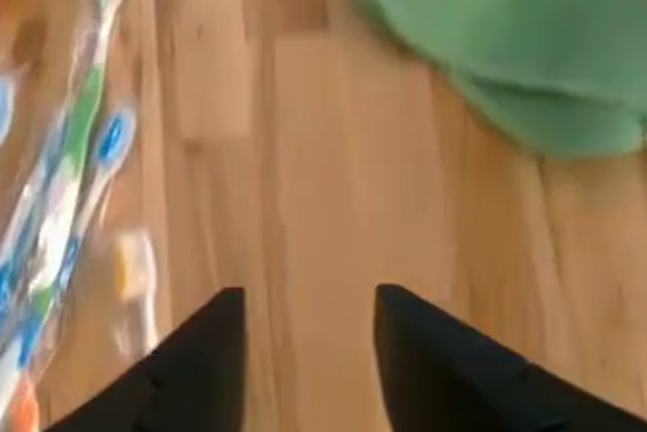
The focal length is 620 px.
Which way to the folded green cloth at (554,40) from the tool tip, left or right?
Right, as far as I can tell.
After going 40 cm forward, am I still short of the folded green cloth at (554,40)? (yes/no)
No
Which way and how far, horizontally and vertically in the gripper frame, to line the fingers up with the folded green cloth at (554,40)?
The gripper should go 12.2 cm right and 2.6 cm up.
